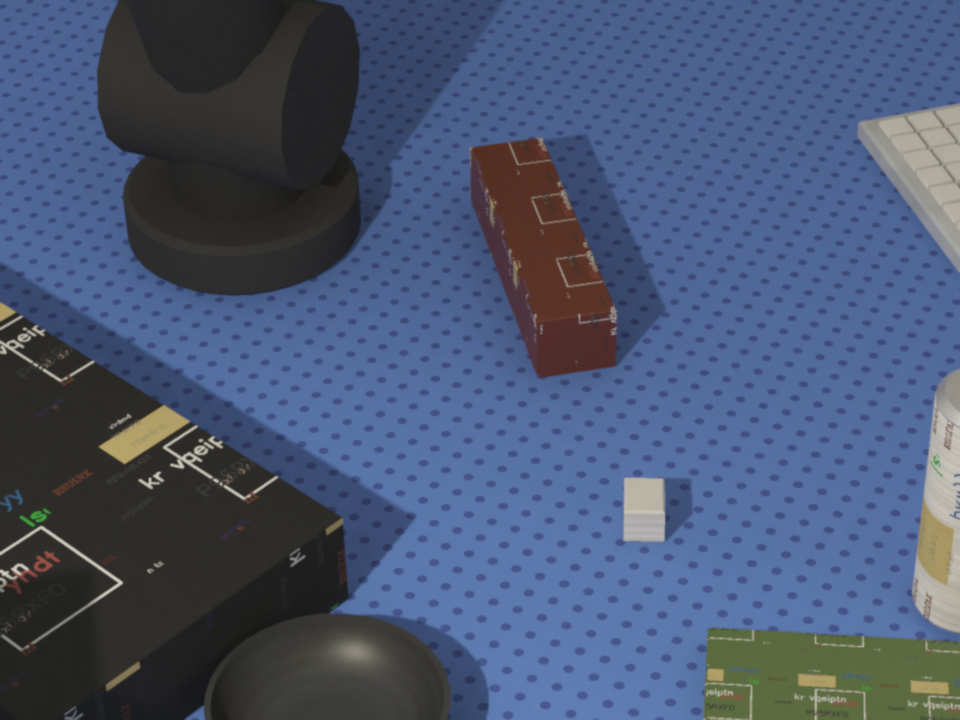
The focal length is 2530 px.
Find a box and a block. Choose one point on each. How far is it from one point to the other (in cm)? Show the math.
Box: pixel (543, 258), depth ≈ 141.8 cm
Block: pixel (644, 509), depth ≈ 127.9 cm
Gap across the image ≈ 14.1 cm
Depth gap = 141.8 − 127.9 = 13.9 cm
Distance = √(gap across the image² + depth gap²) = √(14.1² + 13.9²) = 19.8 cm
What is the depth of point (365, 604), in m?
1.260
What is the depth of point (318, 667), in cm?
121.4
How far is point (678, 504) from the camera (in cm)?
131.4
